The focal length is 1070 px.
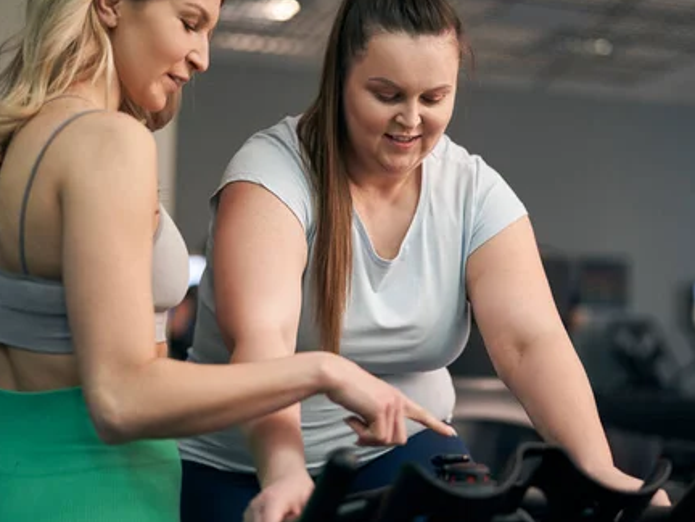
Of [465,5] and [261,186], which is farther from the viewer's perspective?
[465,5]

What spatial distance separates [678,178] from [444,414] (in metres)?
8.17

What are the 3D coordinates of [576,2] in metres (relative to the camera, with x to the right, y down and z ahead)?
(1.30, -1.46, 6.08)

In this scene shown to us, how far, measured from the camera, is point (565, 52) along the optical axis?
736 centimetres

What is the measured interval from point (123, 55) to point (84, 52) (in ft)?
0.17

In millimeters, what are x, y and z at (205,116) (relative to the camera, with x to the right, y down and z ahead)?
(-1034, -1046, 7847)

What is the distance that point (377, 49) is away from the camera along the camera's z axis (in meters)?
1.33

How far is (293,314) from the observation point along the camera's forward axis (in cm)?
125

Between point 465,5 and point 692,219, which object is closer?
point 465,5

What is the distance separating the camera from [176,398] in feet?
3.27

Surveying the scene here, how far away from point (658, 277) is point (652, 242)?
1.00 feet

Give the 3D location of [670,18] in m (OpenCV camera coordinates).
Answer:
(1.91, -1.44, 6.33)

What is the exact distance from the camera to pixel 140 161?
1.05m

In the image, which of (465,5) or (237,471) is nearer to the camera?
(237,471)

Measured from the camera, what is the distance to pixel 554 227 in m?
8.82

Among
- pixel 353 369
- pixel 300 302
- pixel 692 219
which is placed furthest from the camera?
pixel 692 219

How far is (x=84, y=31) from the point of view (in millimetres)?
1163

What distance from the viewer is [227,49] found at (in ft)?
24.7

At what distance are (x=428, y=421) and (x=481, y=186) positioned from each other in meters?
0.47

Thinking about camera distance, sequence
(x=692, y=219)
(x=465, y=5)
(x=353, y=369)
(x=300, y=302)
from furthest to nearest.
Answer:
(x=692, y=219), (x=465, y=5), (x=300, y=302), (x=353, y=369)

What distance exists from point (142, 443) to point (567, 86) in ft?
25.7

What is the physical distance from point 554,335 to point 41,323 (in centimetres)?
66

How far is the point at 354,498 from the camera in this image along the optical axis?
0.93 m
